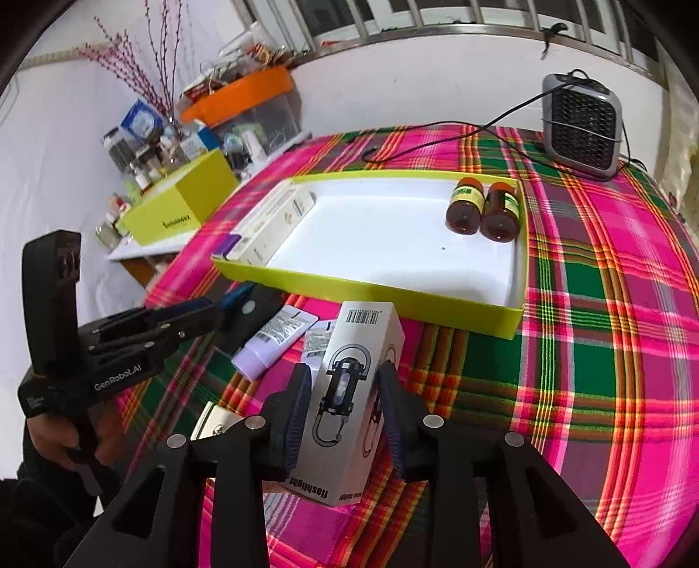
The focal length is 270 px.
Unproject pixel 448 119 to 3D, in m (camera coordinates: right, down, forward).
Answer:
(0.245, -0.439, 0.514)

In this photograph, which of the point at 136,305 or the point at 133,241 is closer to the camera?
the point at 133,241

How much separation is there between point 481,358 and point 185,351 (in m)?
0.26

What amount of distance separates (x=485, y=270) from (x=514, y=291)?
0.03 metres

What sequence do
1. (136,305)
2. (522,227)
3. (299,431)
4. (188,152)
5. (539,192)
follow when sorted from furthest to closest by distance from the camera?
(136,305)
(188,152)
(539,192)
(522,227)
(299,431)

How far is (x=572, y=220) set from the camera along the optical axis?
0.19 meters

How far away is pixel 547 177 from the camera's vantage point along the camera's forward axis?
0.783 feet

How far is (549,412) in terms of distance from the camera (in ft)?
0.37

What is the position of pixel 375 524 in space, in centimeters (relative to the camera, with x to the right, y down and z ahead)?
(1.5, 12.1, 10.7)

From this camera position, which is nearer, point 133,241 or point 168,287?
point 168,287

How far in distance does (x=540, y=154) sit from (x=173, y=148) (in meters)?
1.02

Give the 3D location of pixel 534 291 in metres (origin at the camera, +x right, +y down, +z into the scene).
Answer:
(0.136, -0.007, 0.163)

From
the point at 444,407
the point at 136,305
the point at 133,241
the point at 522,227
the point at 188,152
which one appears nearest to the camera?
the point at 444,407

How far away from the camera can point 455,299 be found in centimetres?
14.2

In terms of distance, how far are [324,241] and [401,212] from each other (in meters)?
0.08

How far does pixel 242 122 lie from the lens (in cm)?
51.0

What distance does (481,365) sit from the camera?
146mm

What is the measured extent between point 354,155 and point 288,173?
4.83 inches

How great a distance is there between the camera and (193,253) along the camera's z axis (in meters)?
0.36

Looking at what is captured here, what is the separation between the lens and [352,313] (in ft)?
0.47

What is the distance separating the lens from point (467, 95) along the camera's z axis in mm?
445

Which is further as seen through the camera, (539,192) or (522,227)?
(539,192)

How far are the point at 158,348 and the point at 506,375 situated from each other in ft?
0.69
